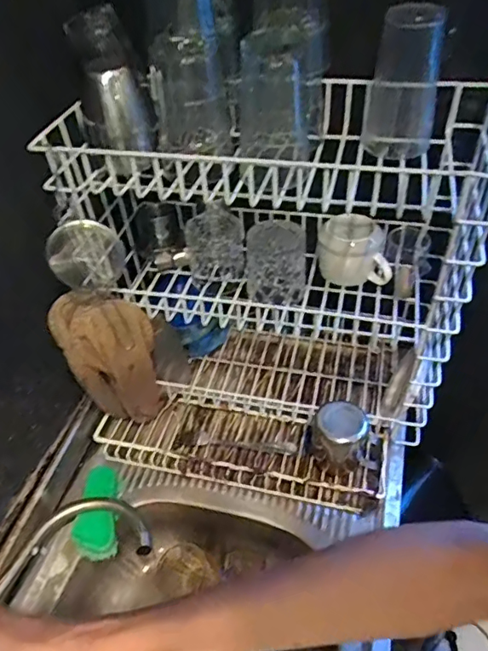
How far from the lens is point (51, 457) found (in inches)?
28.75

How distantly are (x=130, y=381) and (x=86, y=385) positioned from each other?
2.57 inches

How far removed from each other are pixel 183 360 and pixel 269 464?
225mm

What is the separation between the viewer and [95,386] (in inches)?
29.22

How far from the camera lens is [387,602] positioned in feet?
1.01

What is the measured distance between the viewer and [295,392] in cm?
86.3

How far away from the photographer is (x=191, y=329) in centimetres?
87.5

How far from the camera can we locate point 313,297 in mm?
737

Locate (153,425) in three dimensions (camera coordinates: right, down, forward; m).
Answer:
(-0.150, 0.166, 0.824)

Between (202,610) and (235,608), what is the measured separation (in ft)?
0.07

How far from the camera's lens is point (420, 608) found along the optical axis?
12.23 inches

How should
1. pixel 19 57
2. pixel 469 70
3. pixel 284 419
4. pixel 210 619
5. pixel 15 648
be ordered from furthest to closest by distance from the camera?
pixel 284 419, pixel 469 70, pixel 19 57, pixel 210 619, pixel 15 648

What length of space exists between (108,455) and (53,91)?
509 mm

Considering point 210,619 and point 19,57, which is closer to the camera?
point 210,619

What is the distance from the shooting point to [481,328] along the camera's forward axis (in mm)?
843

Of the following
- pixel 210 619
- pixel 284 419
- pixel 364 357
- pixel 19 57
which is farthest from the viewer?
pixel 364 357

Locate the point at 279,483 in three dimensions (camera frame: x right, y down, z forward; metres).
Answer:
(0.053, 0.234, 0.730)

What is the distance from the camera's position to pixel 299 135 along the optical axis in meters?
0.55

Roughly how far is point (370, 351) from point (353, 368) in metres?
0.05

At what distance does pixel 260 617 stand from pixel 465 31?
21.86 inches

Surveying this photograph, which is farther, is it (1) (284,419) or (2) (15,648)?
(1) (284,419)

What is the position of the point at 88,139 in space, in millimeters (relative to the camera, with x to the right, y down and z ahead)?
(-179, -214, 585)

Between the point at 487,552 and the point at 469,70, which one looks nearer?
the point at 487,552
